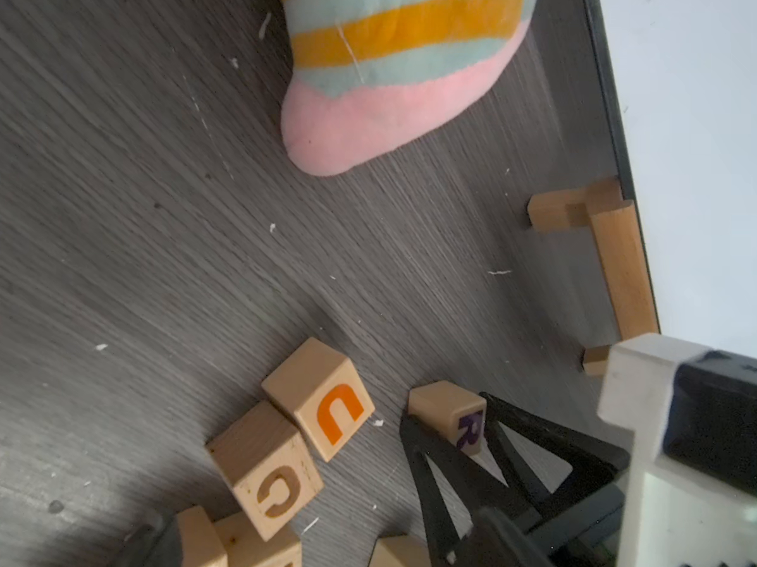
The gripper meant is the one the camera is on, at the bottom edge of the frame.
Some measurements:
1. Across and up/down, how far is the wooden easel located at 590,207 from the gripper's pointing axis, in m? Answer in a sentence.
To line the gripper up with the wooden easel located at 590,207 in its own frame, it should move 0.146 meters right and 0.026 meters up.
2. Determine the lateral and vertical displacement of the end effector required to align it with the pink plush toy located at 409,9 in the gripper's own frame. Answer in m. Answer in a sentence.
The in-plane displacement from the gripper axis to the pink plush toy located at 409,9 amounts to 0.023 meters right and 0.100 meters up.
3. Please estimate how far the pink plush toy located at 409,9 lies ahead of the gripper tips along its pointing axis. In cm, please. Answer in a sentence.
Along where the gripper points, the separation between its tips and the pink plush toy located at 409,9 is 6.2 centimeters.
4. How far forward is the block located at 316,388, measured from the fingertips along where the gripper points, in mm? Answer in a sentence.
The remaining forward travel before the fingers are even with the block located at 316,388 is 65 millimeters.
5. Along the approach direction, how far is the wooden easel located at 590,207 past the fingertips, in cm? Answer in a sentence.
In the pointing direction, the distance still to close between the jaws and the wooden easel located at 590,207 is 15.9 centimeters.
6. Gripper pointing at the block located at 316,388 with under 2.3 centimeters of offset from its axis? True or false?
True.
